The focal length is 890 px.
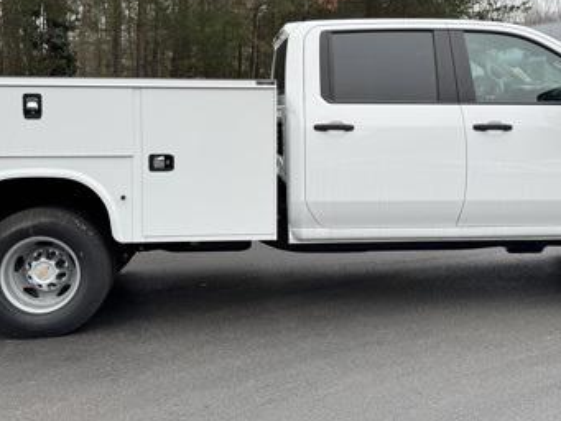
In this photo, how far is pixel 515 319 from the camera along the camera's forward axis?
6.23 meters

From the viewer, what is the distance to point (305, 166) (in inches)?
239

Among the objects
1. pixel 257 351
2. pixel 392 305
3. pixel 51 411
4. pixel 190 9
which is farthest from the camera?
pixel 190 9

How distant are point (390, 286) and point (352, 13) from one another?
1539 cm

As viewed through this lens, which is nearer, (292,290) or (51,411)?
(51,411)

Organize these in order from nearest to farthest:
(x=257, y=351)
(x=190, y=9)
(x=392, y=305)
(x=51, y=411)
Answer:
(x=51, y=411) < (x=257, y=351) < (x=392, y=305) < (x=190, y=9)

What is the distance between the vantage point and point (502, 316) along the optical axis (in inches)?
249

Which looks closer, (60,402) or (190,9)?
(60,402)

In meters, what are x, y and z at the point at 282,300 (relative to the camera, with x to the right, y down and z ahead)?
(0.01, 0.69, 6.93)

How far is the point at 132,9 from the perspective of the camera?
17.2 m

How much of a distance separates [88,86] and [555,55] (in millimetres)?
3252

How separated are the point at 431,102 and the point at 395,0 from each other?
1670 cm

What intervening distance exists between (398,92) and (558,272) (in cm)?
263

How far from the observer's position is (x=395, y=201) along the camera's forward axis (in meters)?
6.13

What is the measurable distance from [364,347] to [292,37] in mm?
2280

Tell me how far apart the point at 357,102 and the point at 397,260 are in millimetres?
2600

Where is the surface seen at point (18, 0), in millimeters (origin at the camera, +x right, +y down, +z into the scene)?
(-5079, -4075, 17254)

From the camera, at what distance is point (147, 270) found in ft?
26.7

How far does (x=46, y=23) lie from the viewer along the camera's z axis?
17.5 meters

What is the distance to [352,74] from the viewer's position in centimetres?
620

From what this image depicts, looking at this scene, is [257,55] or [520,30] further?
[257,55]

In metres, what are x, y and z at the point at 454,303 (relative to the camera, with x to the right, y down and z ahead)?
(1.32, 0.70, 6.72)

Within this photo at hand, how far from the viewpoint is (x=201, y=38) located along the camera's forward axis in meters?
18.5
